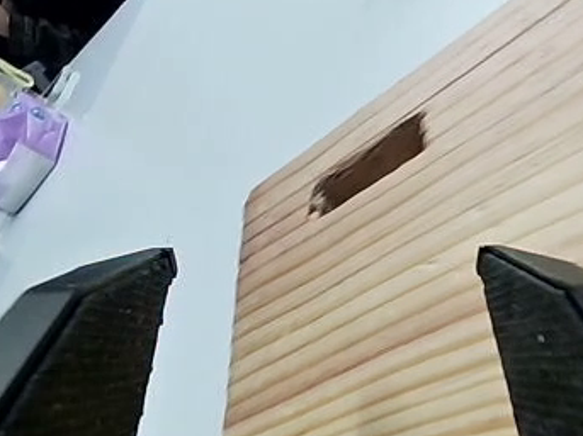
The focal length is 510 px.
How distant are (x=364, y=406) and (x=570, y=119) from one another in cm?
8.7

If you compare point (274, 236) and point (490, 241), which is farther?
point (274, 236)

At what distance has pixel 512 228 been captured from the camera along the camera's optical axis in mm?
121

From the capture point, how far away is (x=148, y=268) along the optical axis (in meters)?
0.09

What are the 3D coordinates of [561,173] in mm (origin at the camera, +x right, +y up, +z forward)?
(64, 10, 119)

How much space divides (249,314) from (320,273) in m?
0.03

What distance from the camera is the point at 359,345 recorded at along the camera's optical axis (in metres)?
0.14

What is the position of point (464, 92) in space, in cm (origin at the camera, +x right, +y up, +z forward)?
(5.3, 3.8, 15.5)

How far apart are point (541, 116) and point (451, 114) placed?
0.03 metres

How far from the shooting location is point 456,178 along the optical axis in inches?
5.52

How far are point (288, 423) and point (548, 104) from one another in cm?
11.0

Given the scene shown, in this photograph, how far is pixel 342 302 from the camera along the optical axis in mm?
148

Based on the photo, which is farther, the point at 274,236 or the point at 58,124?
the point at 58,124

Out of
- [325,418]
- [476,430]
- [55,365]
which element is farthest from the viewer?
[325,418]

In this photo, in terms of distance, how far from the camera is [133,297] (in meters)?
0.08

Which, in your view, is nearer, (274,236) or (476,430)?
(476,430)

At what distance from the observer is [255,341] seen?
16.7 centimetres

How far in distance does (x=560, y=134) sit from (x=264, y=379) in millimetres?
107

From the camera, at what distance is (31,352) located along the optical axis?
0.06 m

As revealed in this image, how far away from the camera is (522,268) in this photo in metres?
0.08

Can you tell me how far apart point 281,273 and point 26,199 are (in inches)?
17.74

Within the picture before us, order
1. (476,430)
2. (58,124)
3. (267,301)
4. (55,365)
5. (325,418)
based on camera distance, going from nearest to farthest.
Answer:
(55,365) < (476,430) < (325,418) < (267,301) < (58,124)

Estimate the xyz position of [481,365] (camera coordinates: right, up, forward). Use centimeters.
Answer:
(4.1, -3.2, 11.0)
